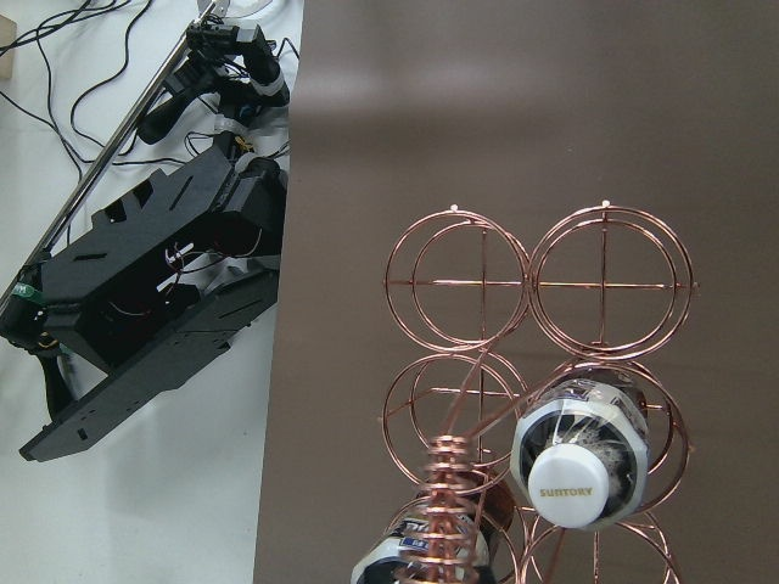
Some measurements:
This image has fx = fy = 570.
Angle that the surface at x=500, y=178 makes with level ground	0 degrees
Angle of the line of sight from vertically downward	18 degrees
